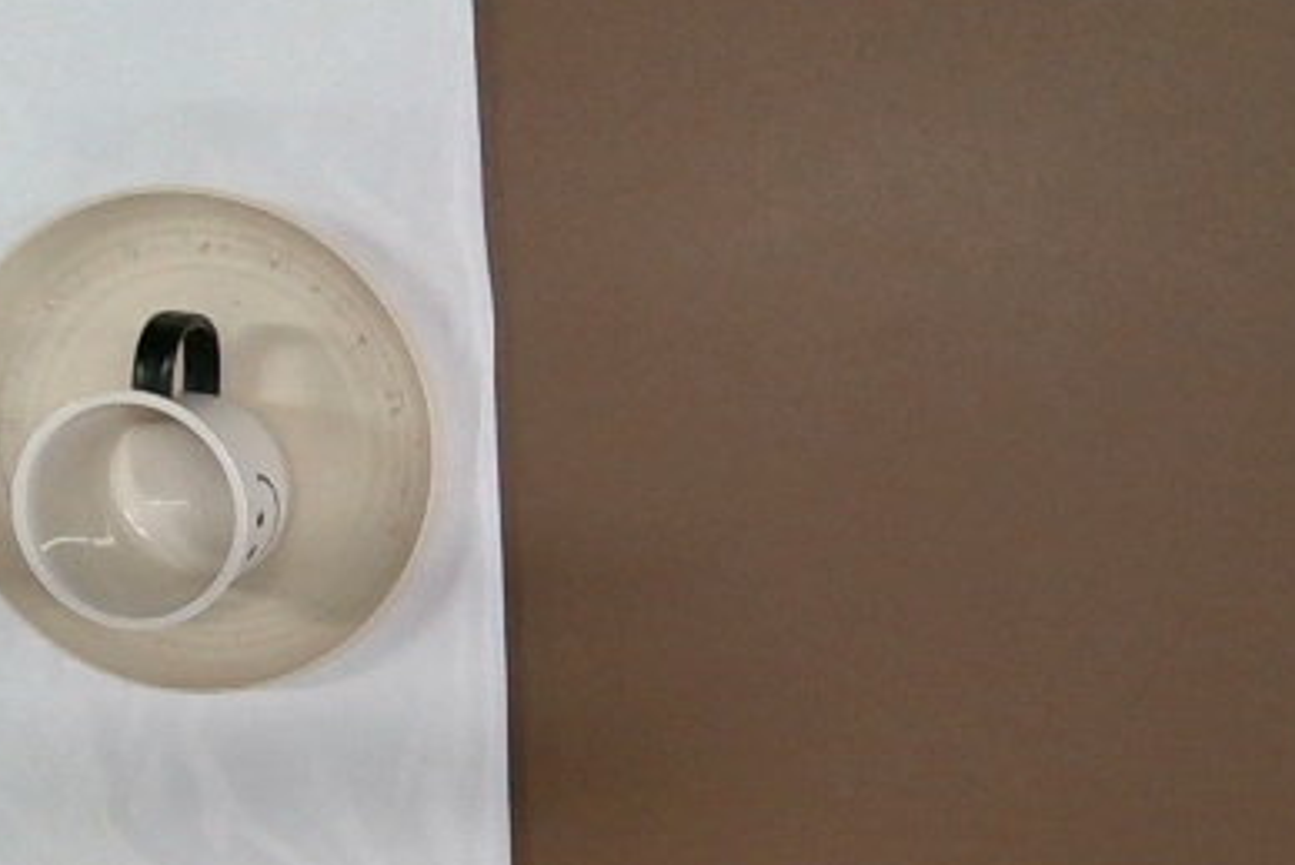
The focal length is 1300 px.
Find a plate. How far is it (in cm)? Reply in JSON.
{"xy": [362, 432], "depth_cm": 59.0}
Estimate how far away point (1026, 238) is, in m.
0.58
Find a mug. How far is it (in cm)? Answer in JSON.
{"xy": [141, 512], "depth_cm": 59.9}
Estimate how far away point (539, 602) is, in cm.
61.4
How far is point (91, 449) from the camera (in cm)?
54.7
